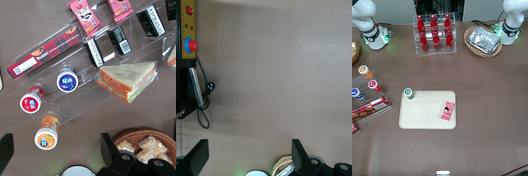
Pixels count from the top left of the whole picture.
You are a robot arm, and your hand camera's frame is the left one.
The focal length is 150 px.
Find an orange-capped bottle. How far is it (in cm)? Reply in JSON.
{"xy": [47, 135], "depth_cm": 35.7}
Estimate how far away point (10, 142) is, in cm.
13.4
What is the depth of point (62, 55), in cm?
51.4
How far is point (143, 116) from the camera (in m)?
0.590
